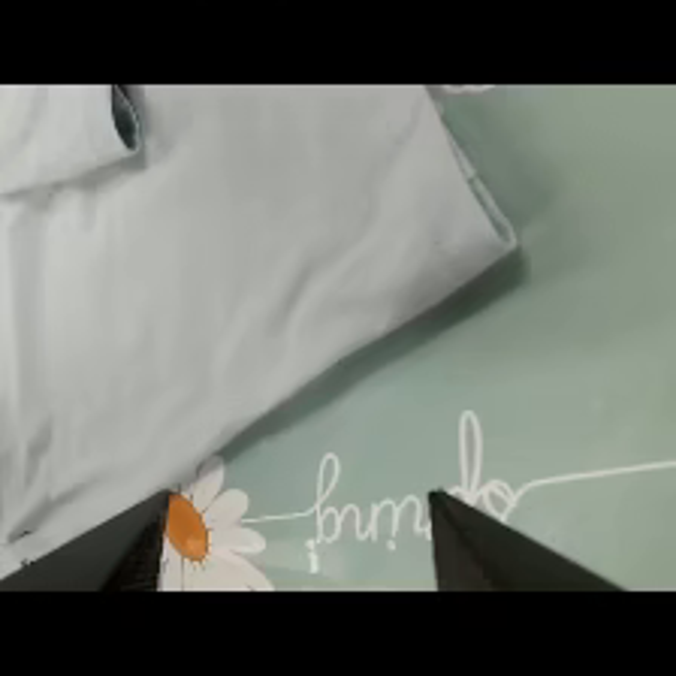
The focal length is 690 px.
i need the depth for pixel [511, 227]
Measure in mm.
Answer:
Roughly 213 mm
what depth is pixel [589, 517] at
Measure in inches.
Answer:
Roughly 9.0 in
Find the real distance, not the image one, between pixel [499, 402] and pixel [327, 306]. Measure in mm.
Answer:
Roughly 75 mm
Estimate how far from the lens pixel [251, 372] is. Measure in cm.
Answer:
Roughly 30.9 cm
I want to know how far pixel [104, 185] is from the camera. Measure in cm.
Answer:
Roughly 33.8 cm
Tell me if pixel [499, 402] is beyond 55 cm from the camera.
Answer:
No
